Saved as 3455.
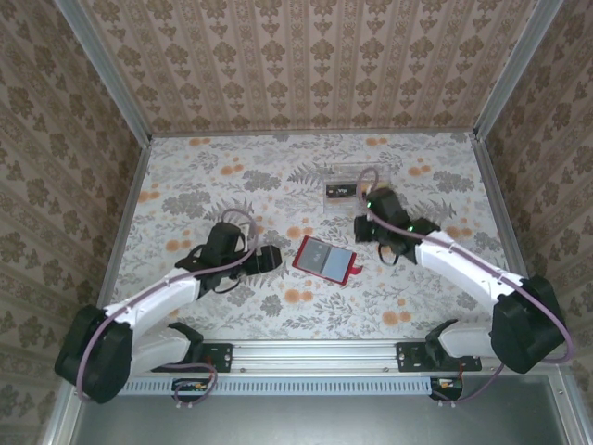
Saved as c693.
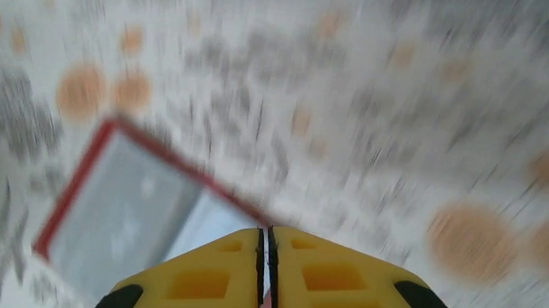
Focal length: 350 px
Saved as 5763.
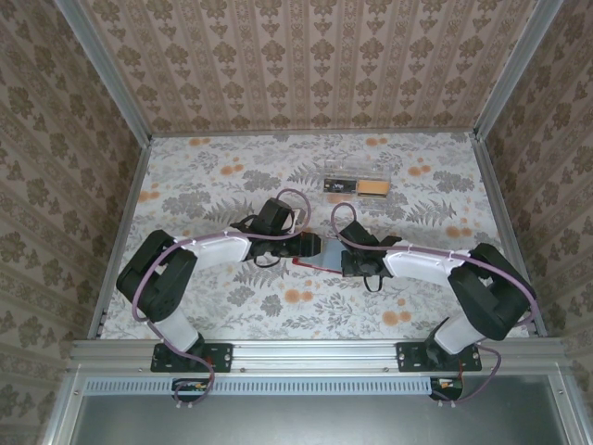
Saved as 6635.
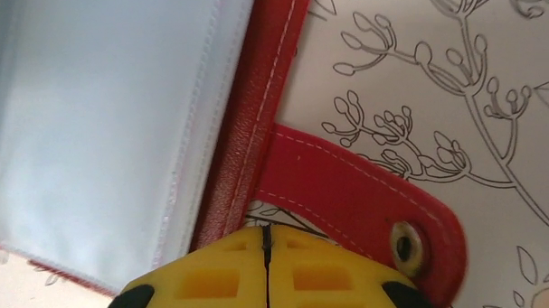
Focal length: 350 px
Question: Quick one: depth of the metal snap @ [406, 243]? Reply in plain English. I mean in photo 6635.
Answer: It's 8.0 cm away.

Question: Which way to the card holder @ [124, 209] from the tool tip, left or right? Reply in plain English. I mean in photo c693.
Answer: My answer: left.

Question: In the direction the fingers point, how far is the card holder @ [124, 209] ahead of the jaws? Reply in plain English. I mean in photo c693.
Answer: 10.1 cm along the approach axis.

